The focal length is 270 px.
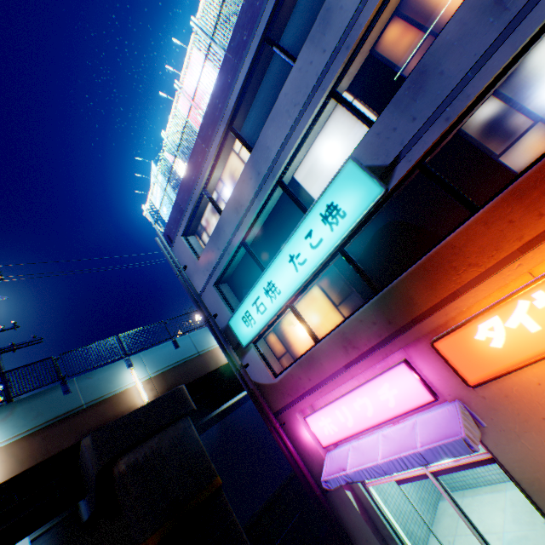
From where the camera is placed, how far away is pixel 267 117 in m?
9.11

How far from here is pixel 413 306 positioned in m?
6.48

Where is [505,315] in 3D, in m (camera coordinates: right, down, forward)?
(4.66, 0.86, 5.45)

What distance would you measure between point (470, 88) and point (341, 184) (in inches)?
116

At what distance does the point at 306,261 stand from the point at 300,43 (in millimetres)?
6289

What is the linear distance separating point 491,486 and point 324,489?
542cm

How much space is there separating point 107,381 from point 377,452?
11563mm

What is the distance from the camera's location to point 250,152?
9172 millimetres

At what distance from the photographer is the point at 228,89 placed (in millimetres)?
9219

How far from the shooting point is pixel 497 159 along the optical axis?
550cm

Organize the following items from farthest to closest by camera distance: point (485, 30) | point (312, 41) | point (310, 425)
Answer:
1. point (310, 425)
2. point (312, 41)
3. point (485, 30)

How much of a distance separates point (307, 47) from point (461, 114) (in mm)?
4285

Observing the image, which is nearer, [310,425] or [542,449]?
[542,449]

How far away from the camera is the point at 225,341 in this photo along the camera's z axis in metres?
11.4

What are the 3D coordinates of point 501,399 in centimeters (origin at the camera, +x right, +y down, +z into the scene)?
(495, 275, 588)

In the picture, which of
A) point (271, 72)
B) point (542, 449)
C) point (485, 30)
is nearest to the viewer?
point (485, 30)

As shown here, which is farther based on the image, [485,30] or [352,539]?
[352,539]

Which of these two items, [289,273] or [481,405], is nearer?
[481,405]

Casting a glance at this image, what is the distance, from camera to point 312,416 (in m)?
9.38

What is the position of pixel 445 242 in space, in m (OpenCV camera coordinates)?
(3.70, -0.64, 5.81)

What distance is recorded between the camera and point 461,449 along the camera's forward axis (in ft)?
19.0

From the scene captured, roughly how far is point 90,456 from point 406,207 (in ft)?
45.1

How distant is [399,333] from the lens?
6.81 metres
